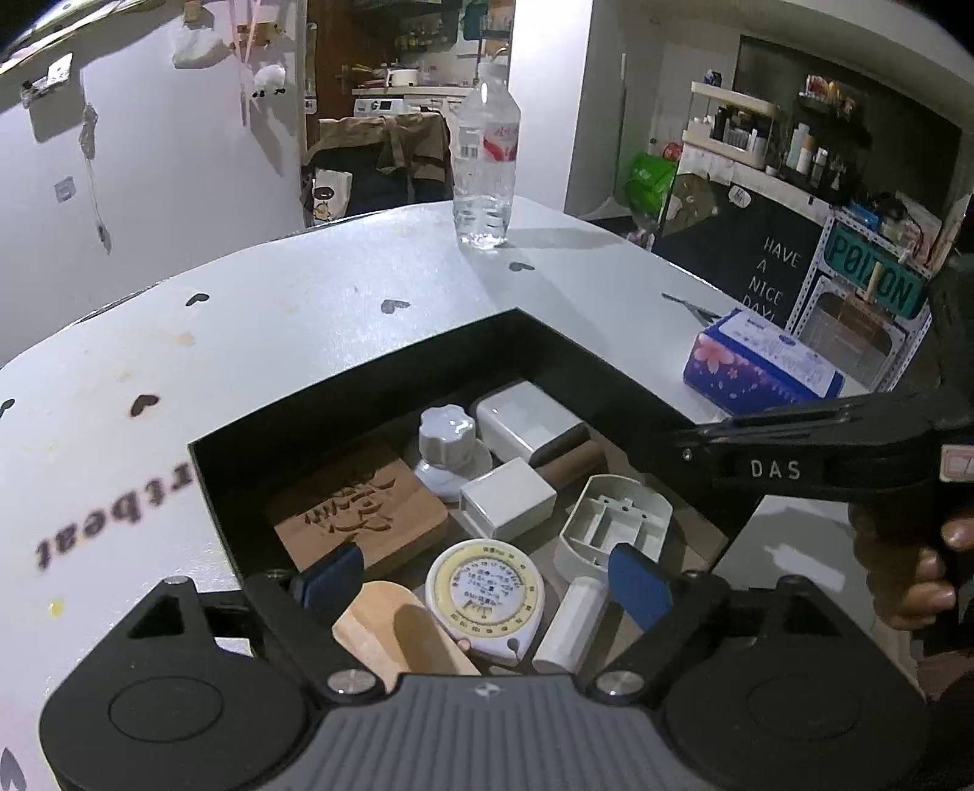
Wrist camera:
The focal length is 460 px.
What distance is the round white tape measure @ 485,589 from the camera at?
18.3 cm
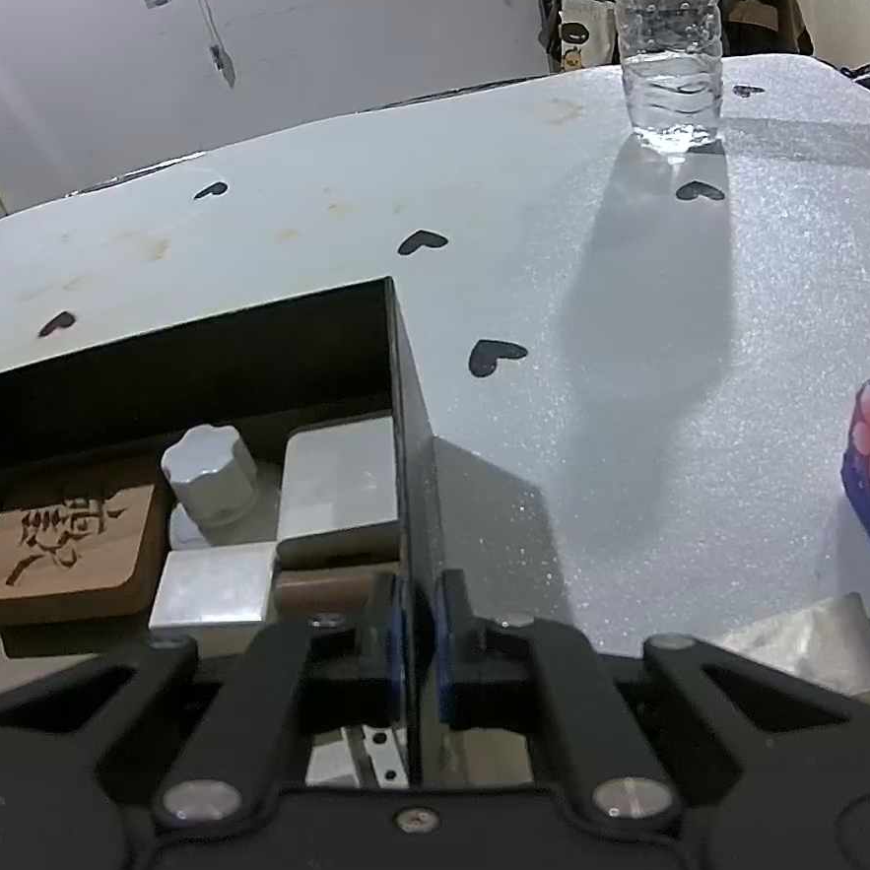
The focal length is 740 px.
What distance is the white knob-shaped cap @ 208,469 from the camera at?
22.1 cm
